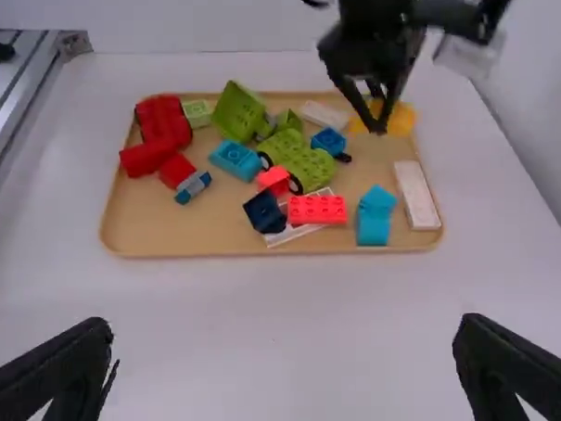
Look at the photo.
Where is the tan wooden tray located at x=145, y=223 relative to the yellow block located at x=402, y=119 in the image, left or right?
Left
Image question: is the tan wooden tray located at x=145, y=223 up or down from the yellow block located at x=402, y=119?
Down
